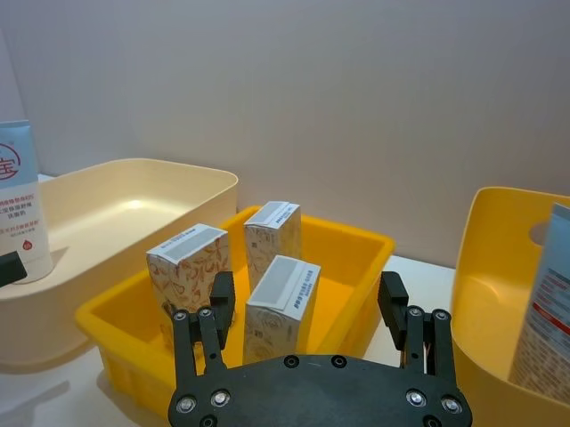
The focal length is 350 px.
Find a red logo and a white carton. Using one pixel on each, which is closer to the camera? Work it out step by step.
Red logo: at (11, 162), depth: about 36.5 cm
White carton: at (273, 229), depth: about 30.8 cm
Compare the depths: 30.8 < 36.5
Answer: white carton
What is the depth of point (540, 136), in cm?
35.8
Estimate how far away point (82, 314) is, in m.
0.250
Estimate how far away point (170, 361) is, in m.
0.211
